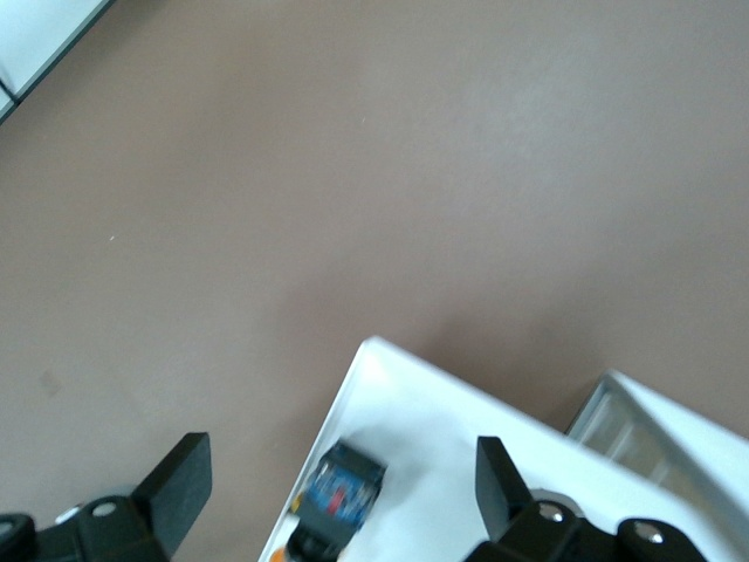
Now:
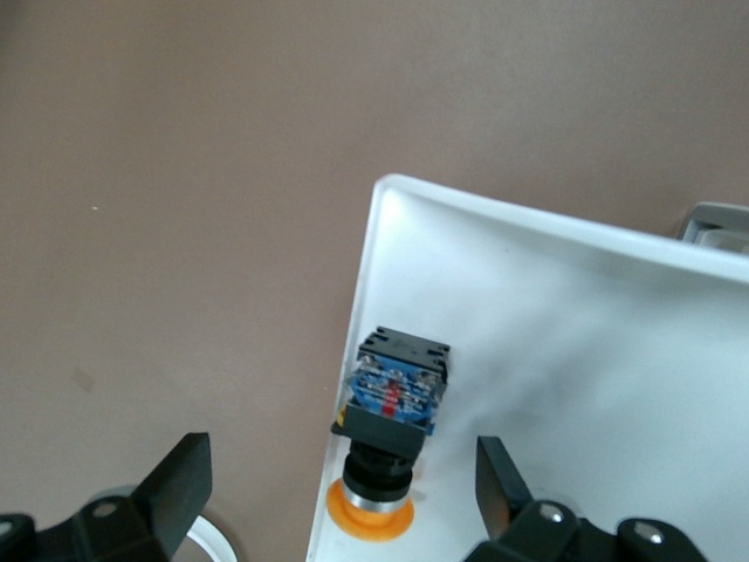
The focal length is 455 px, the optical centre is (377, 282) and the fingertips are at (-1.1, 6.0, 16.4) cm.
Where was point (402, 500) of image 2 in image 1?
out of view
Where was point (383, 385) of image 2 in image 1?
[334, 488]
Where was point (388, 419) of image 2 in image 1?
[330, 517]
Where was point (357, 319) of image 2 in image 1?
[327, 431]
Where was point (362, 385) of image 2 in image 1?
[318, 485]
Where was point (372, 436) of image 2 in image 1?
[316, 525]
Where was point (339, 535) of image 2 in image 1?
out of view
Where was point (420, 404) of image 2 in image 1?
[357, 509]
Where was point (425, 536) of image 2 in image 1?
out of view
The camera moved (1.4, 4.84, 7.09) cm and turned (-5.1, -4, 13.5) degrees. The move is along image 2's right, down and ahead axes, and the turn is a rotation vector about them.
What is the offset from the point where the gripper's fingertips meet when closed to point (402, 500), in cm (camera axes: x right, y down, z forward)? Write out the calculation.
In image 1: out of view, so can't triangulate
Depth by eye ≈ 18.6 cm
Right of the camera = (x - centre x) · depth / focal length = (402 - 377) · 18.6 / 455 = 1.0 cm
Down from the camera = (y - centre y) · depth / focal length = (500 - 282) · 18.6 / 455 = 8.9 cm
Offset = (right, down, depth) - fingertips = (1.0, 8.9, 18.6) - (-1.1, 6.0, 16.4) = (2.1, 2.9, 2.2) cm
If I closed now, would that point be between the fingertips? no
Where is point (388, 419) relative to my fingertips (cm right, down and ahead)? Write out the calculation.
In image 1: (330, 517)
Lens distortion: small
Without the rotation = (330, 517) rotated by (5.1, 4, -13.5) degrees = (412, 469)
Shift in y = 469 - 419 = 50 px
Pixels from centre = 469 - 282 = 187 px
Depth = (focal length · move down - pixels from centre · move ahead) / shift = (455 · 4.84 - 187 · 7.09) / 50 = (2202.2 - 1325.83) / 50 = 876.37 / 50 = 17.5 cm
Right of the camera = (x - centre x) · depth / focal length = (388 - 377) · 17.5 / 455 = 0.4 cm
Down from the camera = (y - centre y) · depth / focal length = (419 - 282) · 17.5 / 455 = 5.3 cm
Offset = (right, down, depth) - fingertips = (0.4, 5.3, 17.5) - (-1.1, 6.0, 16.4) = (1.5, -0.7, 1.1) cm
If I closed now, would that point be between the fingertips? maybe
